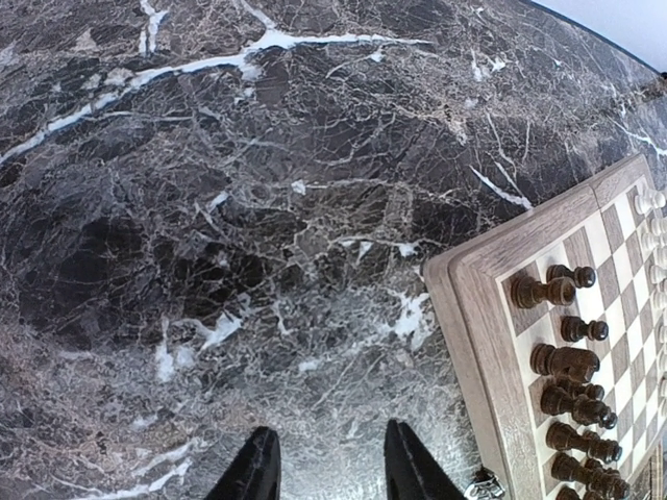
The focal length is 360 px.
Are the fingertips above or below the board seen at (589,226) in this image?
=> below
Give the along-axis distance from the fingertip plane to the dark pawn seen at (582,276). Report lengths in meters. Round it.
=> 0.07
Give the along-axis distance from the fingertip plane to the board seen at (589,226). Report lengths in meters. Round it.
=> 0.12
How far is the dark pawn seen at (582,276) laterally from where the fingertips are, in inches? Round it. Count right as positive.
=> 5
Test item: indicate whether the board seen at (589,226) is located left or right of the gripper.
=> right
